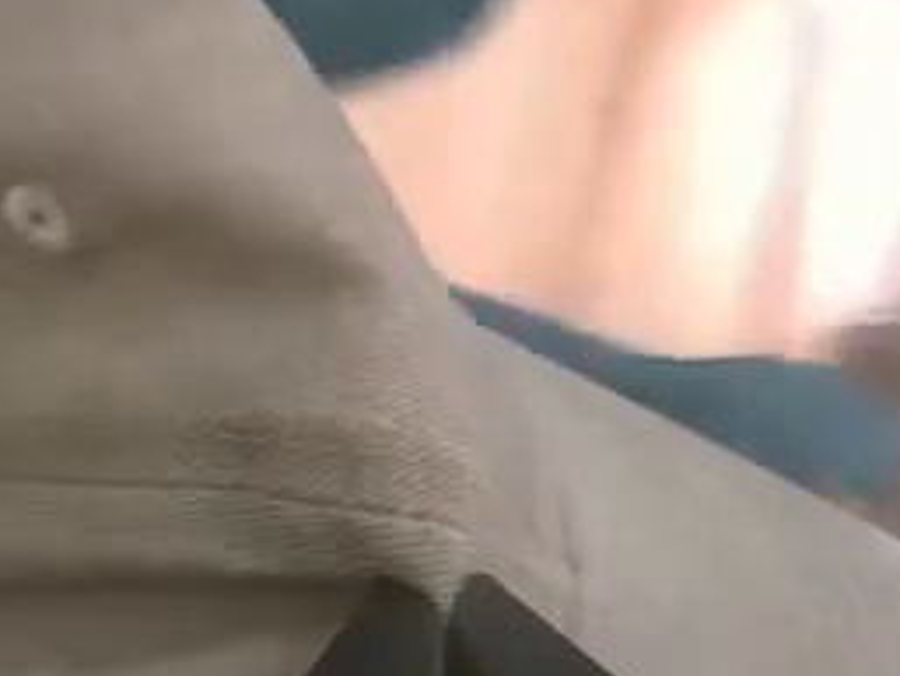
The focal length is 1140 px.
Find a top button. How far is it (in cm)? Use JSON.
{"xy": [40, 215], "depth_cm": 14.1}
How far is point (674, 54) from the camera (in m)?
0.411
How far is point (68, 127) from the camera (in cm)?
14.1
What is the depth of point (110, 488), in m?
0.128
